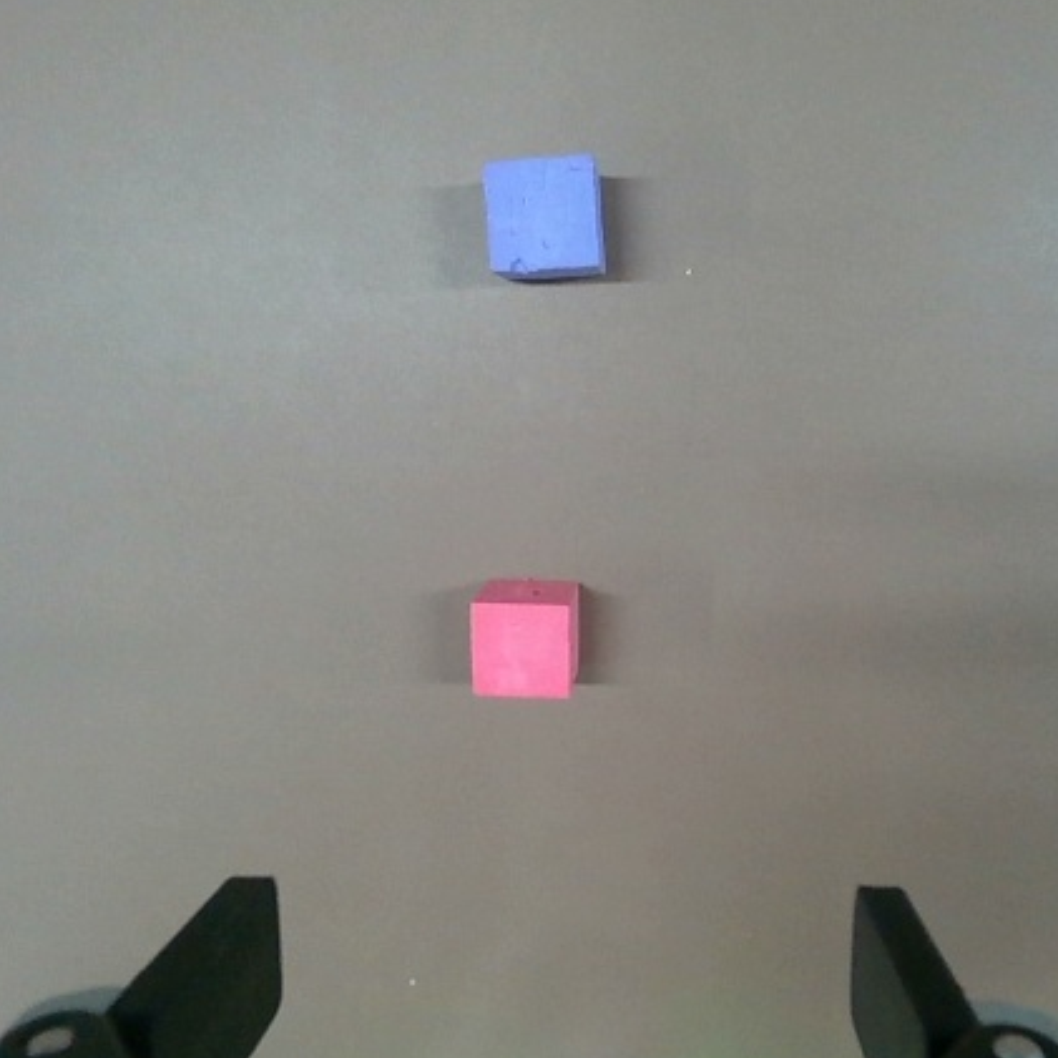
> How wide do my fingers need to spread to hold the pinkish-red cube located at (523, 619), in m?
0.064
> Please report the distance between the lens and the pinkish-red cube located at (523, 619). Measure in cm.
58.2
